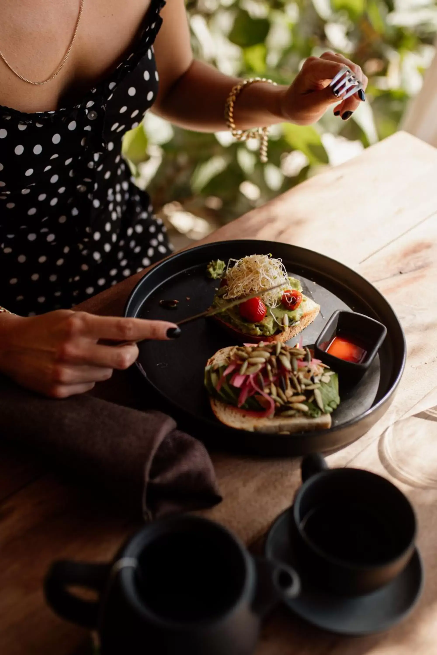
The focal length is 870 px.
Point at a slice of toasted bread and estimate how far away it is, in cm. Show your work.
Position in the image: (264, 422)
Endpoints: (206, 364), (329, 427)
Apparent span = sqrt((329 - 206)^2 + (427 - 364)^2) = 138 px
Real span: about 12.0 cm
Distance = focal length * real span / apparent span = 870 * 12.0 / 138 = 75.7 cm
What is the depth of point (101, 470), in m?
0.666
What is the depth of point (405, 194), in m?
1.019
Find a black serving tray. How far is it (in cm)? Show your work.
Position in the image: (207, 338)
Endpoints: (124, 314), (401, 371)
Apparent span = sqrt((401 - 124)^2 + (371 - 314)^2) = 283 px
Real span: about 27.0 cm
Distance = focal length * real span / apparent span = 870 * 27.0 / 283 = 83.0 cm
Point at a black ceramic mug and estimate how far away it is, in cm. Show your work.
Position in the image: (350, 528)
Endpoints: (304, 458), (386, 583)
Apparent span = sqrt((386 - 304)^2 + (583 - 458)^2) = 149 px
Real span: about 10.5 cm
Distance = focal length * real span / apparent span = 870 * 10.5 / 149 = 61.3 cm
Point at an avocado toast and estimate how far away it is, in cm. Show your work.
Position in the image: (271, 389)
Endpoints: (204, 378), (339, 399)
Apparent span = sqrt((339 - 204)^2 + (399 - 378)^2) = 137 px
Real span: about 11.9 cm
Distance = focal length * real span / apparent span = 870 * 11.9 / 137 = 75.6 cm
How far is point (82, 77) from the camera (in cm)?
90.5
